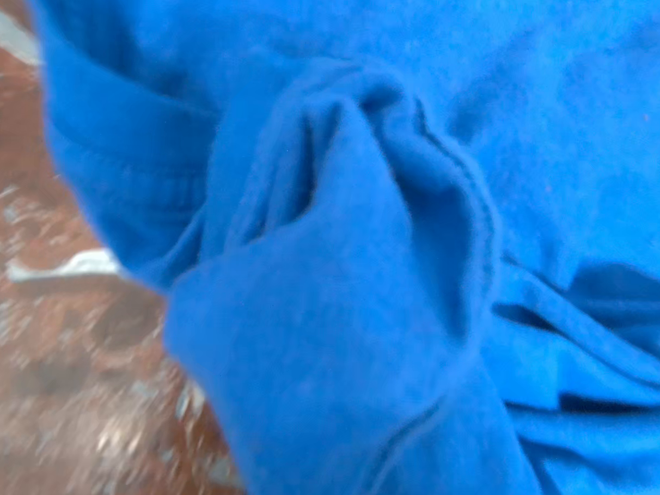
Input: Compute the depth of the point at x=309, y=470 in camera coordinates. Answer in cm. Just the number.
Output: 7
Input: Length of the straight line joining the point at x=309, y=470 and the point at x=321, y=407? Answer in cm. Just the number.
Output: 1
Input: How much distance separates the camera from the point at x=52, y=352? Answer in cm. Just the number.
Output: 9
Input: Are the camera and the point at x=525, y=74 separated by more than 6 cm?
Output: yep
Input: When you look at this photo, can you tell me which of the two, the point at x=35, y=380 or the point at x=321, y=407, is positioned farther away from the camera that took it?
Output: point at x=35, y=380
